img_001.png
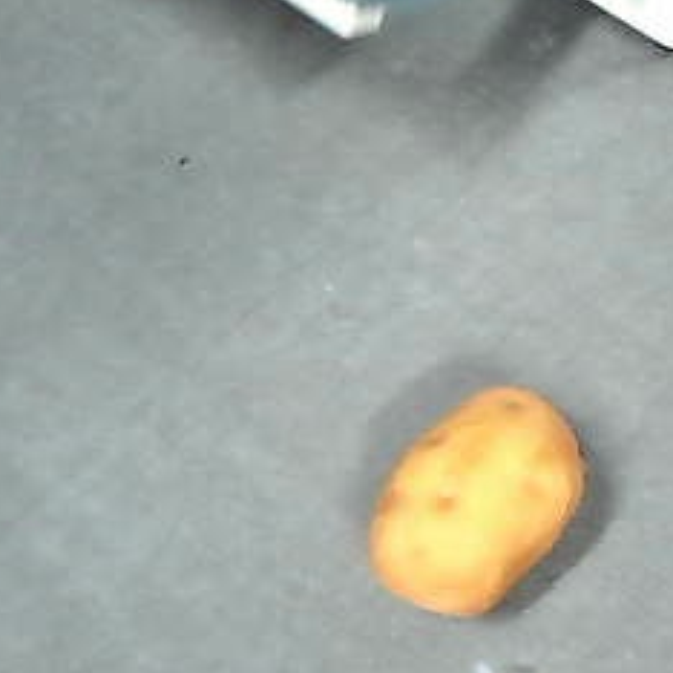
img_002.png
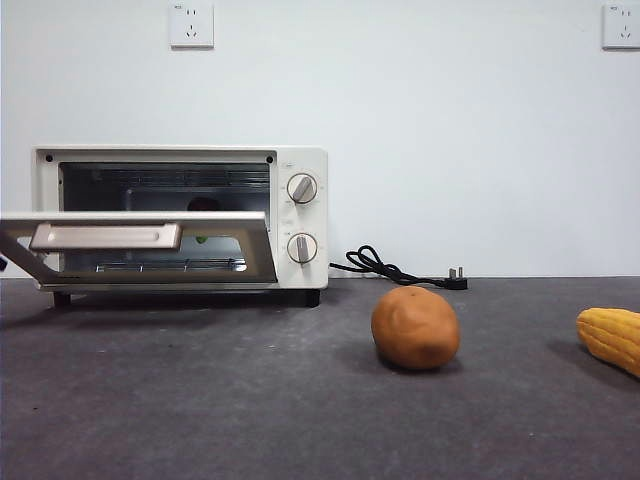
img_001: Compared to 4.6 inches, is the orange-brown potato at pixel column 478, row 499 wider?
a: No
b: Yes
a
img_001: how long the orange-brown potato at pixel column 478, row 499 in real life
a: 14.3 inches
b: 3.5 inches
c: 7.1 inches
b
